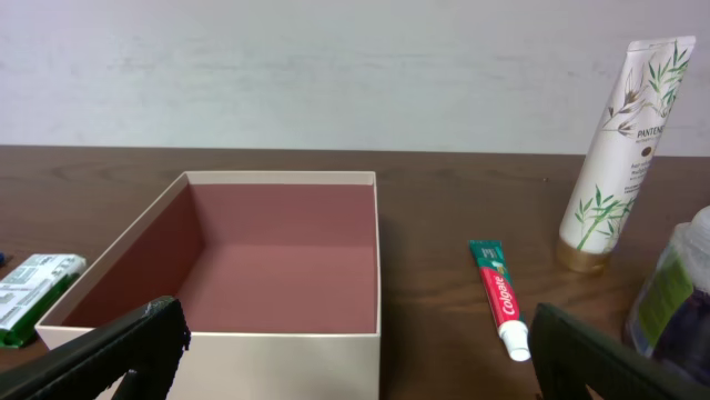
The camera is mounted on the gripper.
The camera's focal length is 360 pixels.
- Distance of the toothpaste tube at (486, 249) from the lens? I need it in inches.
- Somewhere near 14.6 in.
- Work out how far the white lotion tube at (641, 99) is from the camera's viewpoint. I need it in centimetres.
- 27.0 cm.
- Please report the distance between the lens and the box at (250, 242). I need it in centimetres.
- Close to 39.6 cm.
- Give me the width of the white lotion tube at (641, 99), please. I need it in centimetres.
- 4.9 cm or so.
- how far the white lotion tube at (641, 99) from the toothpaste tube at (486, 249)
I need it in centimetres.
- The distance is about 18.1 cm.
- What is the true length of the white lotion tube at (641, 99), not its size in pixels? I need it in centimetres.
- About 20.9 cm, I think.
